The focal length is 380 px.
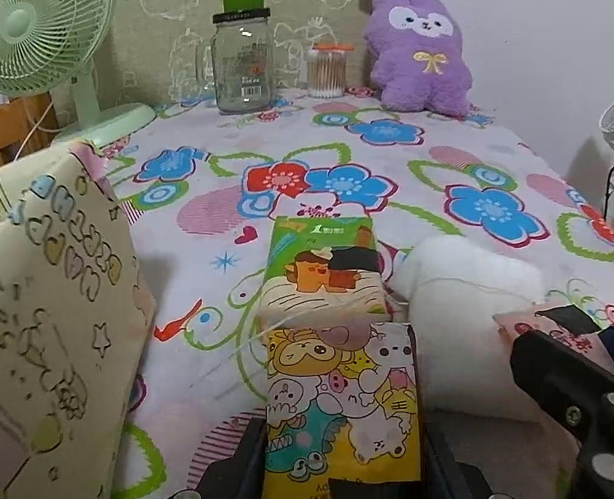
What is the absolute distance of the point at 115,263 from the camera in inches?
5.57

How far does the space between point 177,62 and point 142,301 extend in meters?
0.527

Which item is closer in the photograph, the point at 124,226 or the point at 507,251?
the point at 124,226

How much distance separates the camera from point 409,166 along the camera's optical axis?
1.030ft

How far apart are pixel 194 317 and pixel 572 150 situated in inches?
30.70

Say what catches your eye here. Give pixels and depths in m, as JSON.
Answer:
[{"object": "yellow tissue pack", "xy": [342, 425], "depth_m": 0.095}, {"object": "white towel", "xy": [459, 325], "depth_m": 0.129}]

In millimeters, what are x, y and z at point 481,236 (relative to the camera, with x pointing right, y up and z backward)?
(112, 12, -228)

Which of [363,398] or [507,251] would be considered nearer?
[363,398]

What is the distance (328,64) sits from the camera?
48.4cm

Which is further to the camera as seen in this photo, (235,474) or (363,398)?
(363,398)

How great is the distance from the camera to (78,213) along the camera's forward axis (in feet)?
0.383

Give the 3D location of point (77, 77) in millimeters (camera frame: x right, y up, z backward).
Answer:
(-321, 261, -423)

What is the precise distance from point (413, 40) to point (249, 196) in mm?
334

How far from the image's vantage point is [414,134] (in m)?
0.383

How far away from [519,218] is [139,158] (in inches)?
14.45

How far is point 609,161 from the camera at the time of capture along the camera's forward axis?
0.622m

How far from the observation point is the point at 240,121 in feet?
1.433

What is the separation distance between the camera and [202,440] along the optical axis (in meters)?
0.128
